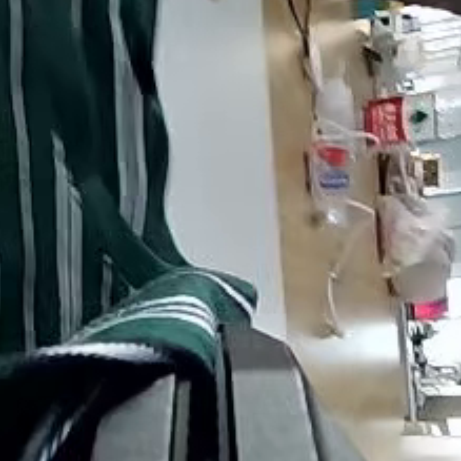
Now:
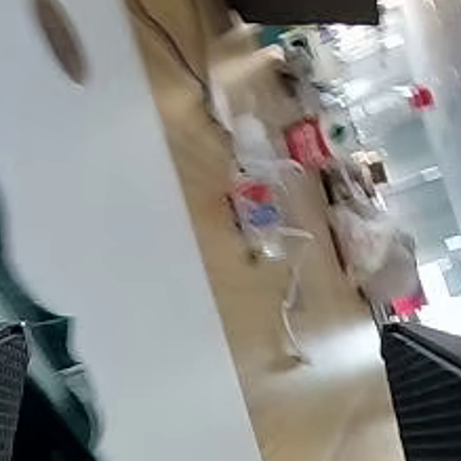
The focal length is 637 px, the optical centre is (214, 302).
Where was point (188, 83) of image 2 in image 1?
[293, 32]
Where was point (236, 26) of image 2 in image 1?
out of view
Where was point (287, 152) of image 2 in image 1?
[363, 126]
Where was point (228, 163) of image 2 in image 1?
[310, 121]
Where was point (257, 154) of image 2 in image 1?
[338, 120]
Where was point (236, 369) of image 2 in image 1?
[285, 321]
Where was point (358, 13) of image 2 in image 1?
out of view
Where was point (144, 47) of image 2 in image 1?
out of view
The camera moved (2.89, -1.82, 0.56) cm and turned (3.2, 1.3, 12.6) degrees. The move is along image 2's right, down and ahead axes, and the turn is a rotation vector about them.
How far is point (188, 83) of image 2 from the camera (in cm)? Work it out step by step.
In image 1: (293, 32)
Lens distortion: small
With the camera's turn undone = (293, 32) rotated by (-3.2, -1.3, -12.6) degrees = (221, 64)
Disparity in x = 221 − 188 = 33 px
Pixels from centre = 221 − 214 = 7 px
Depth = (focal length × move right − pixels from centre × move ahead) / disparity = (637 × 2.89 − 7 × 0.56) / 33 = (1840.93 − 3.92) / 33 = 1837.01 / 33 = 55.7 cm
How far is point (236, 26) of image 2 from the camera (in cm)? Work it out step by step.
In image 1: out of view, so can't triangulate
Depth ≈ 91.5 cm
